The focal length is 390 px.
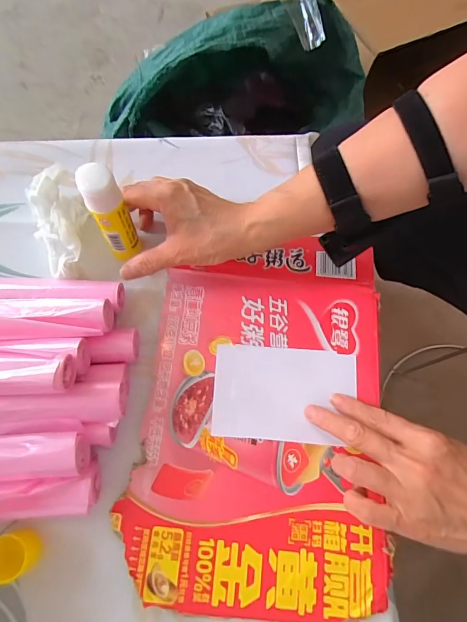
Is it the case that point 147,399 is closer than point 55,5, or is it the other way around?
point 147,399

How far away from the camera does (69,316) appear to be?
0.313 meters

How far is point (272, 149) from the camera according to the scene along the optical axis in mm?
424

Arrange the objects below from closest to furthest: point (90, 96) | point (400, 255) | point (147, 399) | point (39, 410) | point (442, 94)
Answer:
point (442, 94)
point (39, 410)
point (147, 399)
point (400, 255)
point (90, 96)

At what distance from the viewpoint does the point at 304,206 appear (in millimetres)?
291

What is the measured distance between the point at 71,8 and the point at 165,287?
115.3 centimetres

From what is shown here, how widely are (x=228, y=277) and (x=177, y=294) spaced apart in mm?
51

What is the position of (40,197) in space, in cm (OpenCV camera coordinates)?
(-17.6, -10.3, 35.2)

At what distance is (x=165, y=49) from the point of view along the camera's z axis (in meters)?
0.525

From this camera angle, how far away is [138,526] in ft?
0.969

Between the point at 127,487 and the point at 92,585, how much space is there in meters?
0.070

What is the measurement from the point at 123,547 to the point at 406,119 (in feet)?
1.199

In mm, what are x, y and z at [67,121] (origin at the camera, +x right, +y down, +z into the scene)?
(-408, -466, 949)

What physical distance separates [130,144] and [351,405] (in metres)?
0.349

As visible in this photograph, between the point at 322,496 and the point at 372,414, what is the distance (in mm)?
78

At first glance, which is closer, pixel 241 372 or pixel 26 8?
pixel 241 372

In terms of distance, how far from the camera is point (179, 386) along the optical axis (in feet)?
1.097

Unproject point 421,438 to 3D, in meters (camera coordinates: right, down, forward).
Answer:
(0.132, 0.089, 0.270)

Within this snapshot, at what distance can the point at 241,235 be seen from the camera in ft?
1.004

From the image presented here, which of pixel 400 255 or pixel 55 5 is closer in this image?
pixel 400 255

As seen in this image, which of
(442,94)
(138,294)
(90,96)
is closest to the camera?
(442,94)

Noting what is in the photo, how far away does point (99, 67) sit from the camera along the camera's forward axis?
1.058 m

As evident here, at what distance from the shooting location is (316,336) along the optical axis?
1.174 ft
